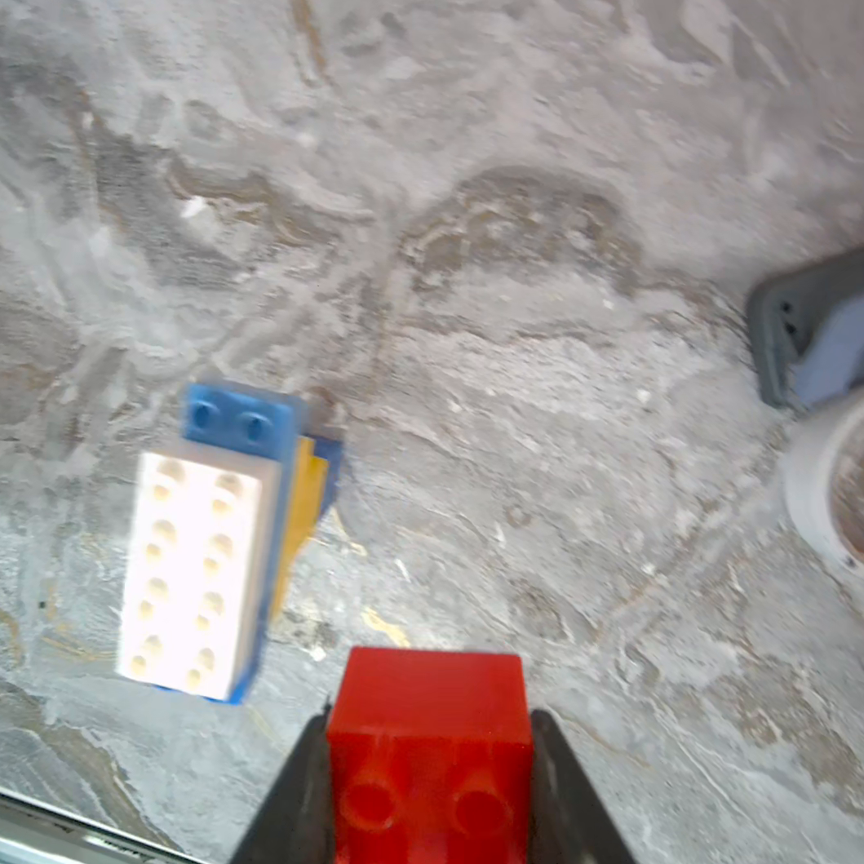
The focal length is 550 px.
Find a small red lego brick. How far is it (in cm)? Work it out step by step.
Position in the image: (428, 724)
Edge pixels: (333, 780), (529, 790)
Apparent span = √((529 - 333)² + (790 - 780)²) = 196 px
Physical span ≈ 2.9 cm
Distance = focal length × physical span / apparent span = 550 × 2.9 / 196 = 8.1 cm
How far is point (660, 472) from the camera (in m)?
0.29
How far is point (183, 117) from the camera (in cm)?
26.6
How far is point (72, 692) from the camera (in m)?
0.31
